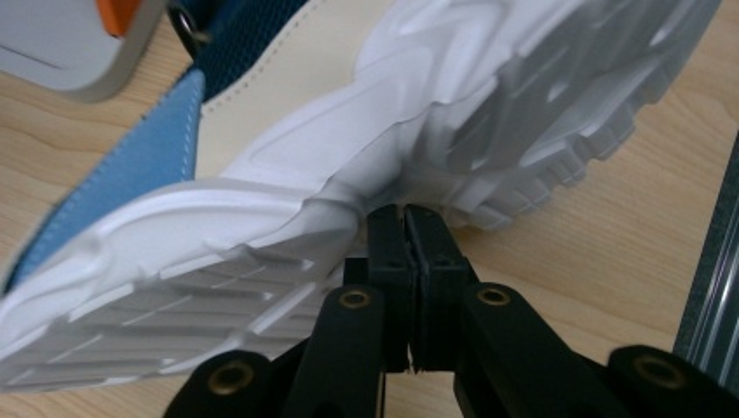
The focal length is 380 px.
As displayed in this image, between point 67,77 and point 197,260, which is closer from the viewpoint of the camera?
point 197,260

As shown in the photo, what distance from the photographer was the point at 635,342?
15.5 cm

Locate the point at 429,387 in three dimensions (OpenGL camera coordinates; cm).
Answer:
(2.5, -7.3, -15.5)

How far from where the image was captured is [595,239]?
0.160 metres

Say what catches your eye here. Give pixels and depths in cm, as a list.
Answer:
- shelf (79, 53): 16.7 cm

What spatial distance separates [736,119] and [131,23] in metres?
0.266

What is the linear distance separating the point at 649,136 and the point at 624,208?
3.4 centimetres

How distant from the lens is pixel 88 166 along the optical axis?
0.168 m

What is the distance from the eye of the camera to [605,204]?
0.532 feet

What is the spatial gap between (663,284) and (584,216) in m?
0.042

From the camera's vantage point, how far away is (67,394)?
0.155m

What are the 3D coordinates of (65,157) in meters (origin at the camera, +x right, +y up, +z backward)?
(-0.136, 0.023, -0.168)

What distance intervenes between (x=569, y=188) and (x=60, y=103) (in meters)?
0.231

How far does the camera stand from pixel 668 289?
0.516ft

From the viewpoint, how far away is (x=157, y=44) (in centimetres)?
17.4

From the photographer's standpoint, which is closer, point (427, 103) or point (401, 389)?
point (427, 103)

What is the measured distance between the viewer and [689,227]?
16.0 cm
